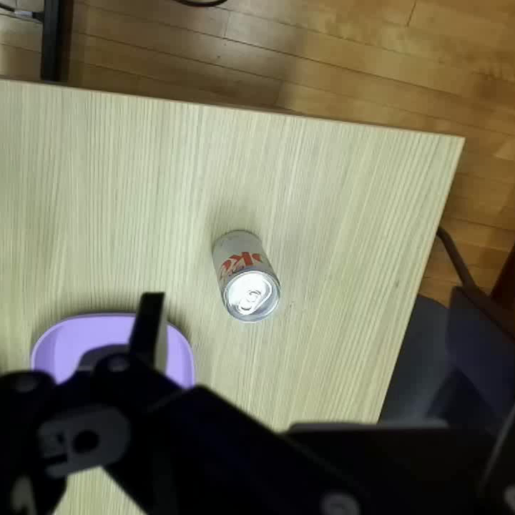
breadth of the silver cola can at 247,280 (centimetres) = 5
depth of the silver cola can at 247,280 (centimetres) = 48
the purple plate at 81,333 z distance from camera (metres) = 0.61
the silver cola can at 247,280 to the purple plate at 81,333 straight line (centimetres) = 23
